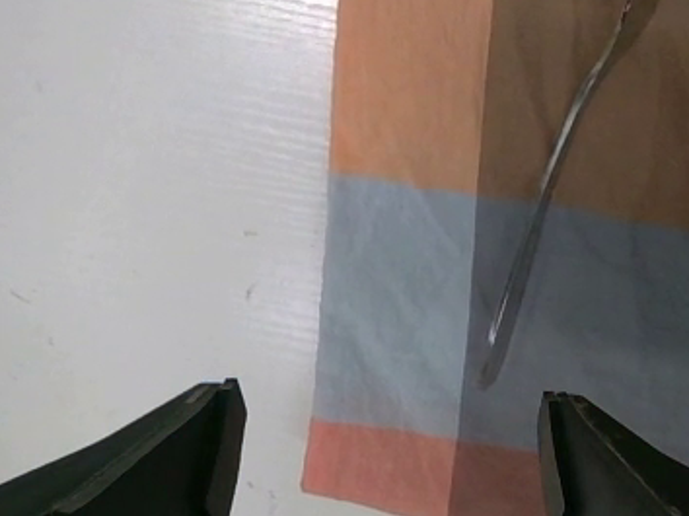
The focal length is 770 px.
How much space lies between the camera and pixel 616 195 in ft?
0.822

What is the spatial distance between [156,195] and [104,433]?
0.428ft

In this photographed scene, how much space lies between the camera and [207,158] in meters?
0.305

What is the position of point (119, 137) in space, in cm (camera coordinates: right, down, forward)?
(-8.8, -4.7, 31.5)

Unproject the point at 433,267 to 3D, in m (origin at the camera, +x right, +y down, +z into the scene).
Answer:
(0.033, 0.004, 0.283)

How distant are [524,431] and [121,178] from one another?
0.626 ft

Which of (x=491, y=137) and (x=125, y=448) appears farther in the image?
(x=491, y=137)

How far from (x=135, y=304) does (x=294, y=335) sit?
7.5 cm

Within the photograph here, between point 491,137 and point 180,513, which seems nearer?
point 180,513

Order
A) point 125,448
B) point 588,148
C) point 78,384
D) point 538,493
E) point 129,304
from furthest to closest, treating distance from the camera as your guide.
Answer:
1. point 78,384
2. point 129,304
3. point 538,493
4. point 588,148
5. point 125,448

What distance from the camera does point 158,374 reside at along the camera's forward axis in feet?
1.153

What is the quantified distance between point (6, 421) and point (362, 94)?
257 millimetres

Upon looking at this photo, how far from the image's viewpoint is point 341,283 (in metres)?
0.297

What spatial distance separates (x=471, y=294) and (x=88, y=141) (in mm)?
165

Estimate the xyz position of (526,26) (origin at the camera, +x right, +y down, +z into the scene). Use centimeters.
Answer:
(5.8, -7.3, 24.3)

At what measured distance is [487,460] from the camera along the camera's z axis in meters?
0.300

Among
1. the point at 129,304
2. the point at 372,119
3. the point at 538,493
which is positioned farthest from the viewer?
the point at 129,304

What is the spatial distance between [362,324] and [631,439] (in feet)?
0.642

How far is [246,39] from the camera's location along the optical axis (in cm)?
28.3

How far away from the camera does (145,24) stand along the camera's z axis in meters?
0.295

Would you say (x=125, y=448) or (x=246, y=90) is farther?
(x=246, y=90)

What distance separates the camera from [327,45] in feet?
0.894

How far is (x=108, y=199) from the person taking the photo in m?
0.327
